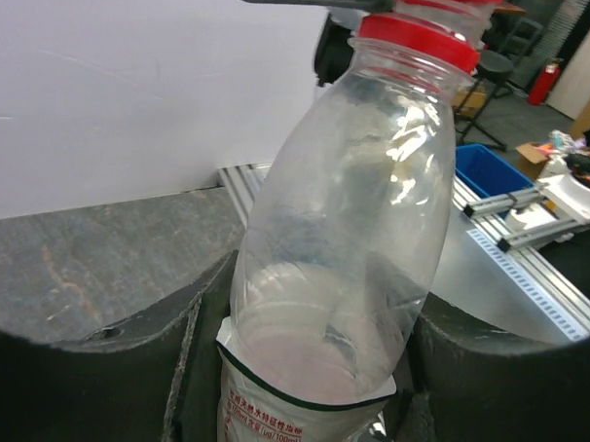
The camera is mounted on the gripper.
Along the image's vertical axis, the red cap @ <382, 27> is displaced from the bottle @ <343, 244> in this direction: up.
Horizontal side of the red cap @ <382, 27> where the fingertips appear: left
